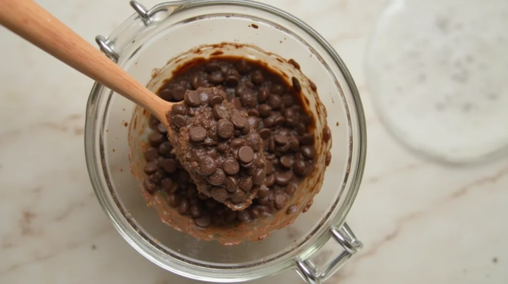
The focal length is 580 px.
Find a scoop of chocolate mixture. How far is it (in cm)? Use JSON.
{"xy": [218, 147], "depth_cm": 26.0}
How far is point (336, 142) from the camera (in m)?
0.29
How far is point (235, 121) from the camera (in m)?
0.26
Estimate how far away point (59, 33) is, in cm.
21.4
